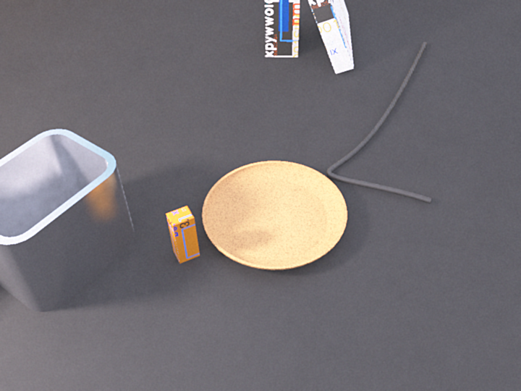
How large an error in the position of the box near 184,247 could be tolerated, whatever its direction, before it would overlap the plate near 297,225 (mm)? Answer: 12
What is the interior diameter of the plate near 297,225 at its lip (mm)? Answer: 131
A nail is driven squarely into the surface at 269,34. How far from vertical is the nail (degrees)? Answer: 90
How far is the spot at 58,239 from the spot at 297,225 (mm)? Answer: 216
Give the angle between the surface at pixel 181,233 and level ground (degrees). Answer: 90
